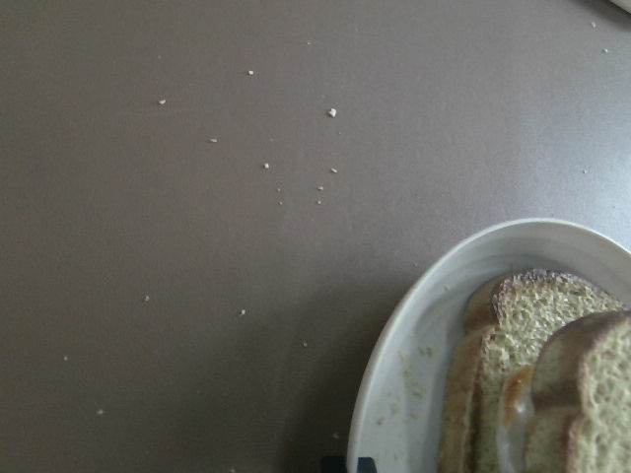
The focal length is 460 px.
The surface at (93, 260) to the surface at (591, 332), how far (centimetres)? 16.8
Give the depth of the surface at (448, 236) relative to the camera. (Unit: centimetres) 20.8
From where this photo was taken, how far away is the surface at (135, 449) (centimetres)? 14.5
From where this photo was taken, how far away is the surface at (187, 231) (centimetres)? 16.9
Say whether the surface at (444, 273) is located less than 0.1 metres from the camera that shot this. no
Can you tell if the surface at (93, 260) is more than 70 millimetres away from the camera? yes
